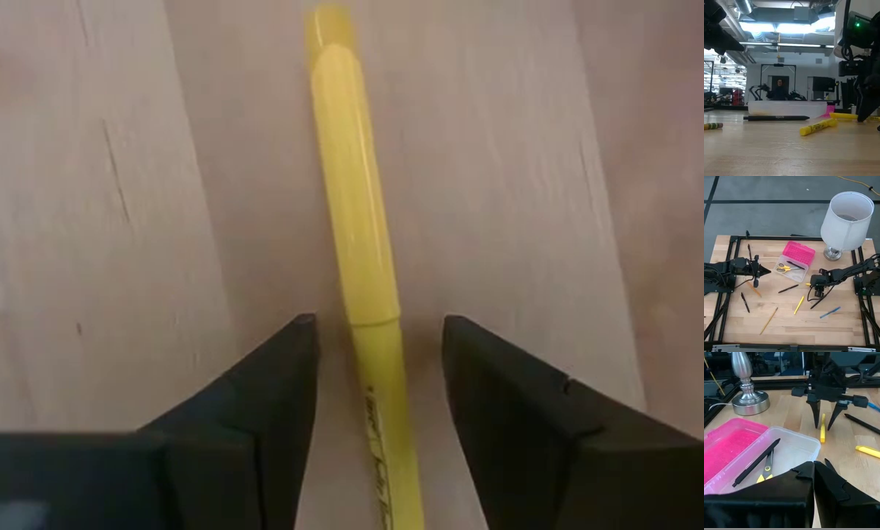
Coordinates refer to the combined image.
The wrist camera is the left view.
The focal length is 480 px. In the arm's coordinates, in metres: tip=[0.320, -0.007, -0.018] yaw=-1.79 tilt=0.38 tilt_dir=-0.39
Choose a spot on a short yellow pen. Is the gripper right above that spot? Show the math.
Short yellow pen: at (351, 206)
Going straight down, the gripper lands at: (384, 344)
Offset right in the picture ~ -0.010 m
Offset up in the picture ~ 0.030 m
Picture right, in the arm's axes = (cos(yaw), sin(yaw)) = (cos(-1.79), sin(-1.79)) = (-0.217, -0.976)
Picture up, in the arm's axes = (-sin(yaw), cos(yaw)) = (0.976, -0.217)
Move = offset right * picture right + offset up * picture up = -0.010 * (-0.217, -0.976) + 0.030 * (0.976, -0.217) = (0.031, 0.003) m
New position = tip + move = (0.320, -0.007) + (0.031, 0.003) = (0.351, -0.004) m
Length of the move = sqrt(0.031**2 + 0.003**2) = 0.031 m
Lined up (within 0.02 m)? 0.031 >= 0.02, so no
